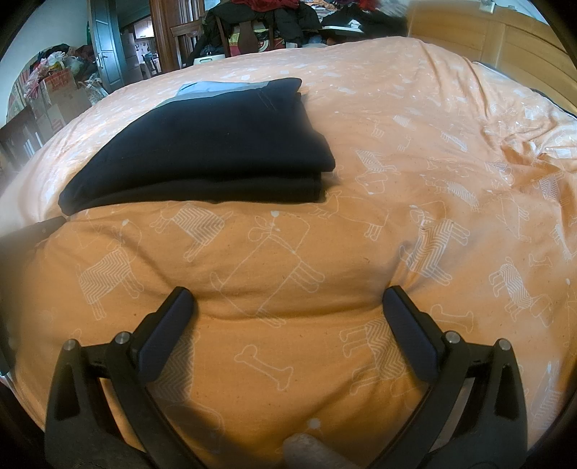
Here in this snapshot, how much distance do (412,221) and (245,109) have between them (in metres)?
0.175

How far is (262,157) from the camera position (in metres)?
0.129

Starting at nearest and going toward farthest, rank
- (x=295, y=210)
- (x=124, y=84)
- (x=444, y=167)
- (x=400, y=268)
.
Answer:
(x=400, y=268) < (x=295, y=210) < (x=444, y=167) < (x=124, y=84)

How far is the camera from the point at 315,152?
0.133 metres

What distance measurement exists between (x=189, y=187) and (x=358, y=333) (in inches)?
4.80

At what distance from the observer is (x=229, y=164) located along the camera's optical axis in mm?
127

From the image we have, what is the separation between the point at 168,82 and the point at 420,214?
0.819 m

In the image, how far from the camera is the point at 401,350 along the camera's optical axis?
0.255 ft

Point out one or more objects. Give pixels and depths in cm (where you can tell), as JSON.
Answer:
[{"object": "folded garment", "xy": [209, 144], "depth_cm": 14.4}, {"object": "bedspread", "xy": [396, 162], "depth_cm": 15.4}, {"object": "chair", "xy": [249, 32]}, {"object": "door", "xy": [108, 43]}]

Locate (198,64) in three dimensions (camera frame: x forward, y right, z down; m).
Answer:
(0.770, -0.403, -0.799)

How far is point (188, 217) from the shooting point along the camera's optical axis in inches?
4.54

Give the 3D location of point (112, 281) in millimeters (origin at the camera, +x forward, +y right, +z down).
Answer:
(91, -92, 27)

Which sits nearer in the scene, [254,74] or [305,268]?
[305,268]

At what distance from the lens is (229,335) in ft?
0.279

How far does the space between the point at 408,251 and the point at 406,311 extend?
0.039m

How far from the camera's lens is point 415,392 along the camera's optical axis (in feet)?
0.200

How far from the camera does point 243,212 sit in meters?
0.118

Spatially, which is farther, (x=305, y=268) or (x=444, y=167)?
(x=444, y=167)
